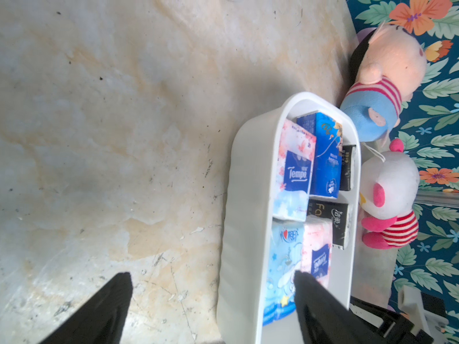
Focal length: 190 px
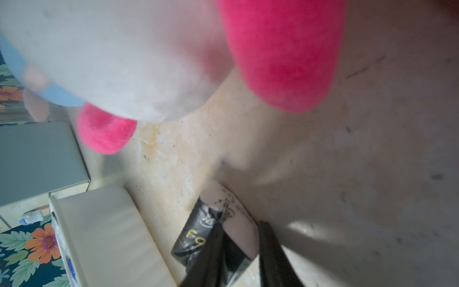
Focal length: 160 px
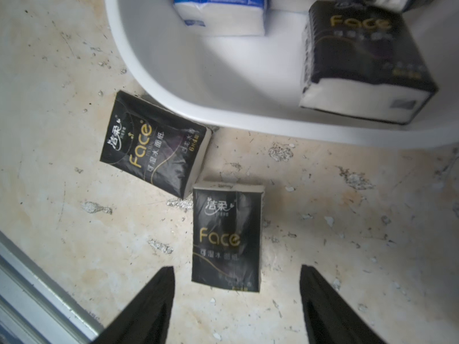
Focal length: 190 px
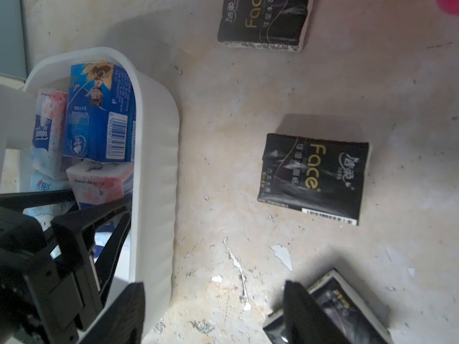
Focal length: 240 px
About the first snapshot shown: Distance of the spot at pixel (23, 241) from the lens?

It's about 4.0 inches away.

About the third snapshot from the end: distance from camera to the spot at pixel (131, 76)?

I'd say 1.7 inches.

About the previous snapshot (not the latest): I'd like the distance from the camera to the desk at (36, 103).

Roughly 6.2 inches.

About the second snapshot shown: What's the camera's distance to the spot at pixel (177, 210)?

Looks like 6.0 inches.

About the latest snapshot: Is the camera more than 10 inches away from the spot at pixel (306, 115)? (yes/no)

no

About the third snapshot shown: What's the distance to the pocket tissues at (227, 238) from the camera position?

The depth is 4.7 inches.

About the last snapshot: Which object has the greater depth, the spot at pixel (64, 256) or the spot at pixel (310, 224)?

Looks like the spot at pixel (310, 224).

